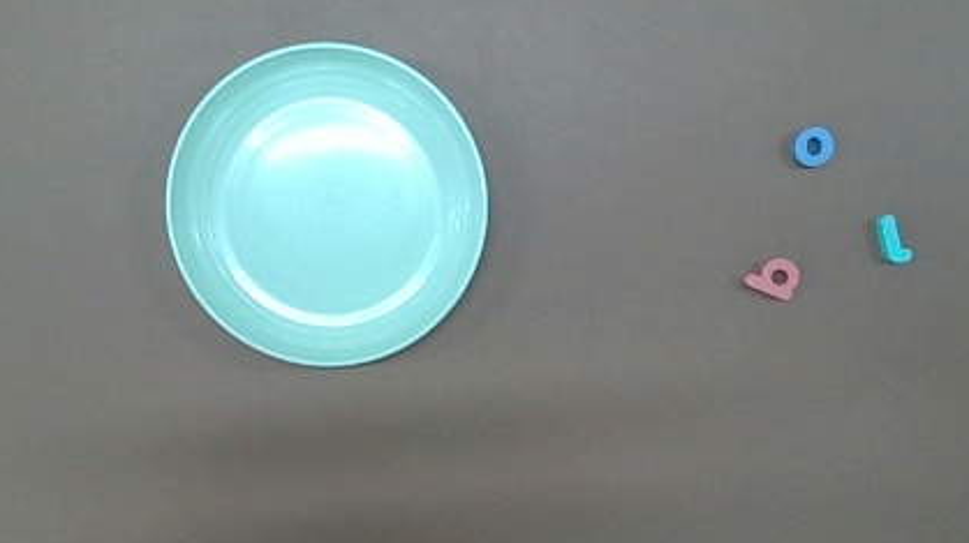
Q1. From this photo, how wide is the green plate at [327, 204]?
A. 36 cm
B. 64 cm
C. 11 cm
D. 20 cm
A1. D

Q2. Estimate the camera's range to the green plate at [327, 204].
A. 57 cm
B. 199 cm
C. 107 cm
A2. A

